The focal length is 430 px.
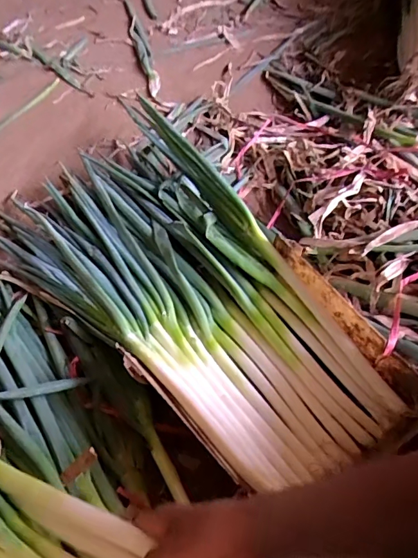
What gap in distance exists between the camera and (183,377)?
2.226 ft

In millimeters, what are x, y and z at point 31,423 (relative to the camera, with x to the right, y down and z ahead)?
(-255, 207, 609)

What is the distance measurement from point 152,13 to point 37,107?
2.664ft

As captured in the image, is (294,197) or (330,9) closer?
(294,197)

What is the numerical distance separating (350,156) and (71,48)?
46.10 inches

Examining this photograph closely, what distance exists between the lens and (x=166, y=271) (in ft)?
2.674

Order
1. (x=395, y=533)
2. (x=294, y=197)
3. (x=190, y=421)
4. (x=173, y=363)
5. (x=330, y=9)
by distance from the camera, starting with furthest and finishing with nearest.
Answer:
(x=330, y=9) → (x=294, y=197) → (x=173, y=363) → (x=190, y=421) → (x=395, y=533)

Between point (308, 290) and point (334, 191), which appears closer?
point (308, 290)

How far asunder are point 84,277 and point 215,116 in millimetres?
665

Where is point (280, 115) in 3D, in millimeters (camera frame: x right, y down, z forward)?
(189, -436, 1186)

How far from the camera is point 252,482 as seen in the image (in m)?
0.559

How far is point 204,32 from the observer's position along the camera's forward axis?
1594 millimetres

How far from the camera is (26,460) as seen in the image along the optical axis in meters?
0.541

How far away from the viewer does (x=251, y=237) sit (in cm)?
76.9

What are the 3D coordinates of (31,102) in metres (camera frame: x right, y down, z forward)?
(-0.533, -0.527, 1.300)

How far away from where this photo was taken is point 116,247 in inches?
33.78

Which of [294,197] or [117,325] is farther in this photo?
[294,197]

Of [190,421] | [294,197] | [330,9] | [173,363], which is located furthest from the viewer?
[330,9]

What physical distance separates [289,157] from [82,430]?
2.381 ft

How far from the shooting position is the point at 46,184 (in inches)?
38.68

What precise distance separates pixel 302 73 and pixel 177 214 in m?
0.713

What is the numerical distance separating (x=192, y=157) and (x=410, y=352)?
21.26 inches

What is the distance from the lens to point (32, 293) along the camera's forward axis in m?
0.841
